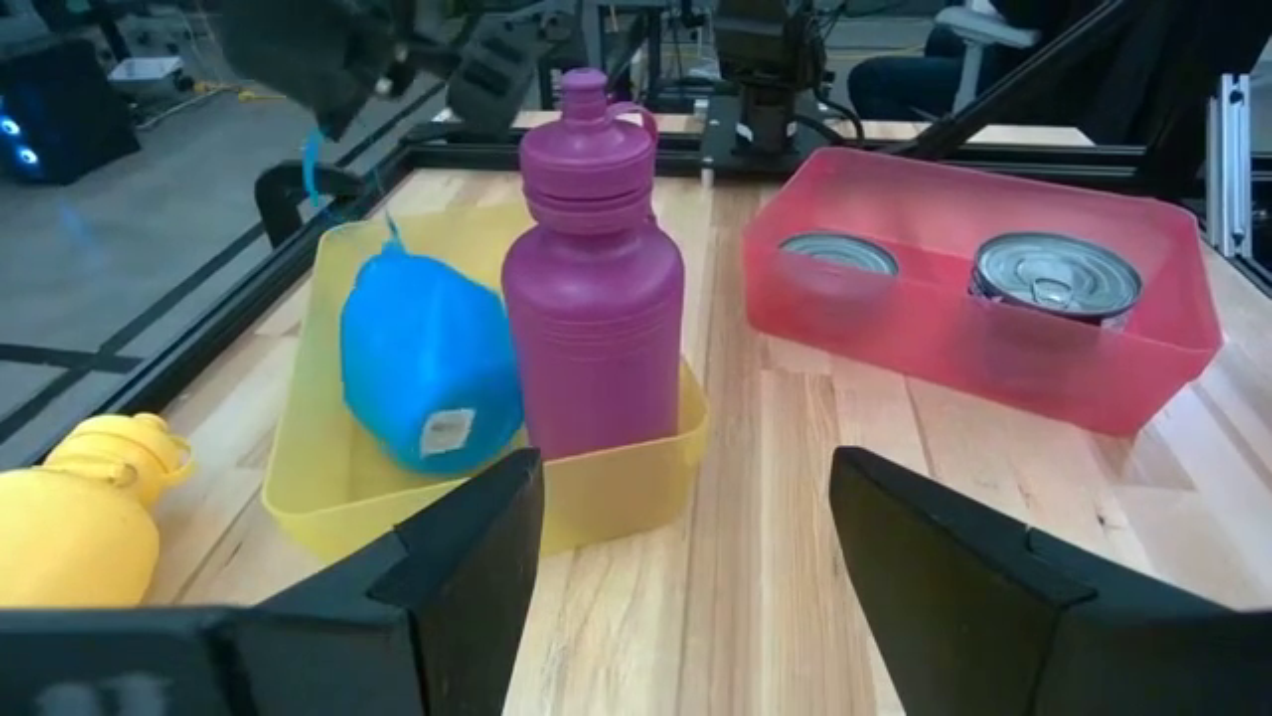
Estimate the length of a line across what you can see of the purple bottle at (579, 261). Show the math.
Actual size ≈ 6.7 cm
Edge pixels: (503, 275), (675, 245)
Apparent size = √((675 - 503)² + (275 - 245)²) = 175 px
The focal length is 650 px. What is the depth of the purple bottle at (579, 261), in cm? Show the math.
Depth = focal length · actual size / apparent size = 650 · 6.7 / 175 = 24.9 cm
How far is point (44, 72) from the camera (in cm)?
269.0
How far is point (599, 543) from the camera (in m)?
0.311
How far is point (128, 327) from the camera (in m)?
1.972
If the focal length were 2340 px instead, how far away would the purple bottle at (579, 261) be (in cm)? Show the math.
Depth = focal length · actual size / apparent size = 2340 · 6.7 / 175 = 89.6 cm
